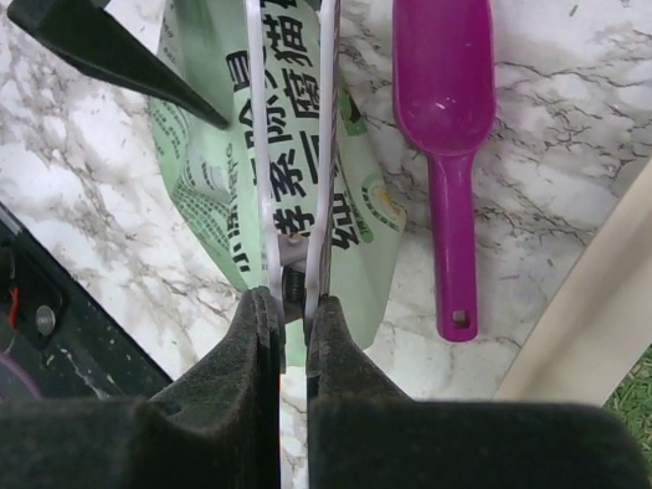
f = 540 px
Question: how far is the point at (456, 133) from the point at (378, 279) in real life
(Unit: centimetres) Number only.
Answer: 10.5

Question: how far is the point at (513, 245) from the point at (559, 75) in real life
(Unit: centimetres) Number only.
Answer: 10.5

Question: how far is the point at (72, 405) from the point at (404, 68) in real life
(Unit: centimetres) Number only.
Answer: 30.1

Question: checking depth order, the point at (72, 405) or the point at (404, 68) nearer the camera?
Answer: point at (72, 405)

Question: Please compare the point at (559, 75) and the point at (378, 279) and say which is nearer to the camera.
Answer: point at (378, 279)

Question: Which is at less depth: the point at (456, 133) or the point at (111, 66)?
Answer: point at (111, 66)

